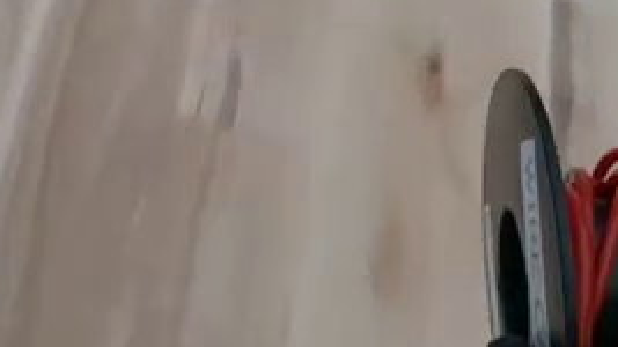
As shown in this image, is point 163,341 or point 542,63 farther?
point 542,63

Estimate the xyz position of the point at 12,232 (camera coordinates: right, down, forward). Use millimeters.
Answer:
(-78, 17, 225)

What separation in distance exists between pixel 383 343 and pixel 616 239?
0.140 meters

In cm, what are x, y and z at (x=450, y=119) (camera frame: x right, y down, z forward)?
(5.2, -2.0, 27.6)

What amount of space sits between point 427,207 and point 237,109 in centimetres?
7.0

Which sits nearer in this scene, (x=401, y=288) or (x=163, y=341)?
(x=163, y=341)

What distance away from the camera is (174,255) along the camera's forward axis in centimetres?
23.3

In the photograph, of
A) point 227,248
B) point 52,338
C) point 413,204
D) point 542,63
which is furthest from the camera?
point 542,63

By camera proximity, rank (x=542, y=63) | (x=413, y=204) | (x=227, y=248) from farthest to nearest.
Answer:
1. (x=542, y=63)
2. (x=413, y=204)
3. (x=227, y=248)

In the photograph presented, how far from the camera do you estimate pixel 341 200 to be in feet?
0.830

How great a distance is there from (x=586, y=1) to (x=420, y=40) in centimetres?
8.8

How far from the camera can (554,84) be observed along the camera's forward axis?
0.969ft

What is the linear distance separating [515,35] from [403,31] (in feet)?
0.160

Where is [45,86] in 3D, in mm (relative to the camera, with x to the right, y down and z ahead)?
(-73, -24, 243)

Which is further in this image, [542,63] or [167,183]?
[542,63]

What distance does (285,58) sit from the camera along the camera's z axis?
26.6cm

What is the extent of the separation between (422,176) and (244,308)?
78 mm

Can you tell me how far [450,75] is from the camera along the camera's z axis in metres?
0.283

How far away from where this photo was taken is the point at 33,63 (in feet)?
0.801

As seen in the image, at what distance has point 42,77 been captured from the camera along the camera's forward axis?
0.243m

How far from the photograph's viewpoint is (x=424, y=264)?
0.252 metres

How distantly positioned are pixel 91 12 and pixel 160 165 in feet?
0.172

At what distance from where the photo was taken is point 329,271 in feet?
0.797
